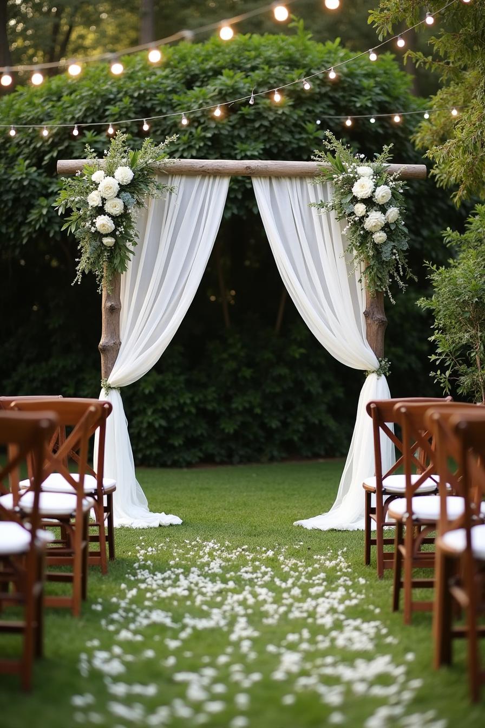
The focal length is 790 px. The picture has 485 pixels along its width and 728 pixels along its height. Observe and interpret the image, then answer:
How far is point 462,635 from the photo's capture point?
2797 millimetres

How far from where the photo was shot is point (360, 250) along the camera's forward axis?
5.69 m

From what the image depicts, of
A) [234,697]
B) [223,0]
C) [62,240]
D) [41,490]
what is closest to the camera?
[234,697]

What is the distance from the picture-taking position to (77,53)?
40.4 ft

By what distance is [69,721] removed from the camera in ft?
7.56

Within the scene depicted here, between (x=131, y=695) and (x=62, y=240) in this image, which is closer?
(x=131, y=695)

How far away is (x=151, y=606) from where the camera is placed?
355 cm

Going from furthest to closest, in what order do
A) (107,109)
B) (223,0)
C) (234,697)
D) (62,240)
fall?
(223,0) > (62,240) > (107,109) > (234,697)

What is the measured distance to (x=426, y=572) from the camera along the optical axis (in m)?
4.34

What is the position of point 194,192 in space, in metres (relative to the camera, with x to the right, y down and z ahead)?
(-0.37, -1.30, 5.98)

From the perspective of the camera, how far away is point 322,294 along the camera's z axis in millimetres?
5949

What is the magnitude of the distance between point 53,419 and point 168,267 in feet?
11.2

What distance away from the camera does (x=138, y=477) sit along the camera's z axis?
820cm

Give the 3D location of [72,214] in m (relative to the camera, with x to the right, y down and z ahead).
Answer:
(-1.23, -1.08, 5.71)

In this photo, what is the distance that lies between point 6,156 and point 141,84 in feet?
5.44

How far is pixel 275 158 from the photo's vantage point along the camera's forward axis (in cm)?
802

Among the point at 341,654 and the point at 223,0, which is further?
the point at 223,0

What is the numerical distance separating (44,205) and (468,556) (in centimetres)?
641

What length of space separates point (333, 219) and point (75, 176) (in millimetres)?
1943

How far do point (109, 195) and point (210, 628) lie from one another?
129 inches

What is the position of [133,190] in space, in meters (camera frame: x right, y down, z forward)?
(-0.78, -1.24, 5.66)

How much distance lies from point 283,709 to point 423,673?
57cm

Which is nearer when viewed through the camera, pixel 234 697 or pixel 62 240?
pixel 234 697
